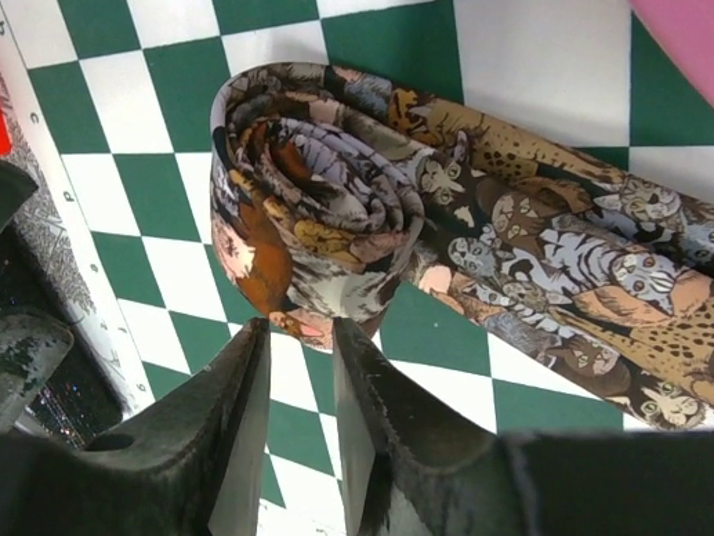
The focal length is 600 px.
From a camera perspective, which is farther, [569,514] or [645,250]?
[645,250]

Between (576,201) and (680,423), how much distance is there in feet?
0.206

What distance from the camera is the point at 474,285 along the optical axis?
0.170 m

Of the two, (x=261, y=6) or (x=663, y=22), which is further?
(x=261, y=6)

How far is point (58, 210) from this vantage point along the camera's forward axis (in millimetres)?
271

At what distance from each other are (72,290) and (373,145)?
21.5cm

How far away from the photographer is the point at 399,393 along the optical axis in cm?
9.5

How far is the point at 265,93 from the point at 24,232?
210 mm

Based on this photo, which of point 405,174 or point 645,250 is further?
point 405,174

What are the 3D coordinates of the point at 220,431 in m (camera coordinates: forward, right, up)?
(0.079, -0.018, -0.022)

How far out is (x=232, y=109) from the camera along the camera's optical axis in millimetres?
152

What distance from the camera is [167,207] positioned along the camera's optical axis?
229mm

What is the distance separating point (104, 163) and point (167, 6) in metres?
0.081

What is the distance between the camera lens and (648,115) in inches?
5.22

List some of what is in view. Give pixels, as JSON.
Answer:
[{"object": "tie", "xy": [542, 249]}]

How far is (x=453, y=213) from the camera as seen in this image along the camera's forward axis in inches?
6.03

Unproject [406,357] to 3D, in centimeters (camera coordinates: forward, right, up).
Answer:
(20.3, 1.6, -3.0)

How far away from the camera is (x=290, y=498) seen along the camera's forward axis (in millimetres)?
290
